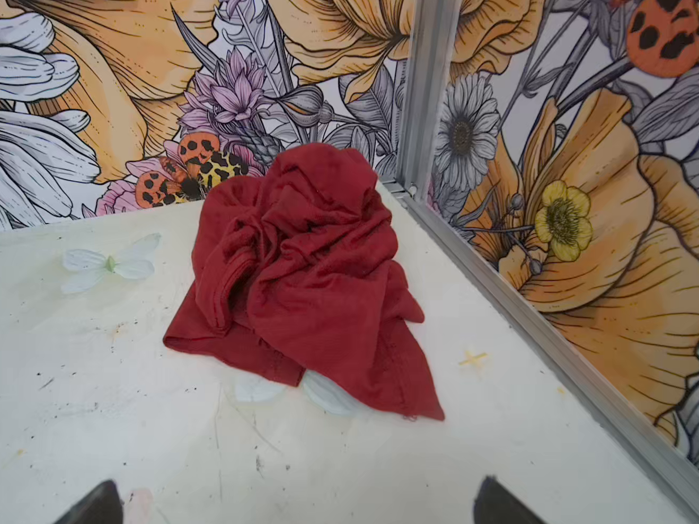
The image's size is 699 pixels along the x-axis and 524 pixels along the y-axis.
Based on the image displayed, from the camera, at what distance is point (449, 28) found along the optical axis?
0.448m

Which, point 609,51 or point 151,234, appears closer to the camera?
point 609,51

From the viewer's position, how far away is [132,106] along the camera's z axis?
0.401 meters

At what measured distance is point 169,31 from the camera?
0.381m

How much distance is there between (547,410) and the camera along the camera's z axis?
0.238 metres

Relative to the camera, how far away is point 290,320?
0.250 meters

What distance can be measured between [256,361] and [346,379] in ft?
0.240

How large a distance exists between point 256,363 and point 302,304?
53mm

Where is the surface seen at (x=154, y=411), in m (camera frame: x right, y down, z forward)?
(-0.132, 0.095, 0.217)

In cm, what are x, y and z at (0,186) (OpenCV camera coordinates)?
(-43.0, -8.8, 38.8)

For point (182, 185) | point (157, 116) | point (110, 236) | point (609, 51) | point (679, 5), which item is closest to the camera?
point (679, 5)

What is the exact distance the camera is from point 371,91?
1.619 feet

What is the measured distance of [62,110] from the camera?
1.235 feet

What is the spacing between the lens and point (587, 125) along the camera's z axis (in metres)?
0.316

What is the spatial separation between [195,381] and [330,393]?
9.8 cm

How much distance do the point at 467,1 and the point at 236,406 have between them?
445 millimetres

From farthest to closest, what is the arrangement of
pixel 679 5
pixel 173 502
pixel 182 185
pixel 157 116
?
pixel 182 185, pixel 157 116, pixel 679 5, pixel 173 502

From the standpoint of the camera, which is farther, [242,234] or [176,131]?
[176,131]

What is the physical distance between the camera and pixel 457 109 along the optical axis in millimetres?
466

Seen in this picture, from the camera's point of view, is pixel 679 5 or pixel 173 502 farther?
pixel 679 5

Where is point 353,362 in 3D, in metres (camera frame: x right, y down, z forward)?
(0.001, 0.060, 0.223)

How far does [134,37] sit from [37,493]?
406 mm

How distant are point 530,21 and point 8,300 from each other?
533 millimetres
